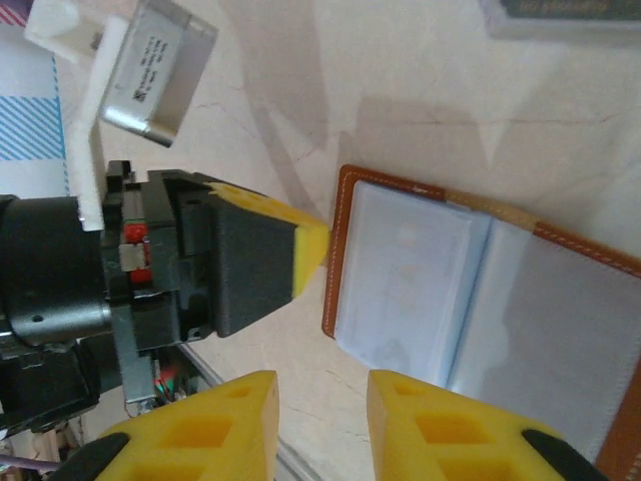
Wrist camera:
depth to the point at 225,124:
275mm.
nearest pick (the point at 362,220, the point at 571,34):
The point at 571,34.
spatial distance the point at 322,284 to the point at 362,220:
65mm.
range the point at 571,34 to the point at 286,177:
156mm.
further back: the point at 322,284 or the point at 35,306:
The point at 322,284.
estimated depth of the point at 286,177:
243mm.
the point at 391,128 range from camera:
186mm.
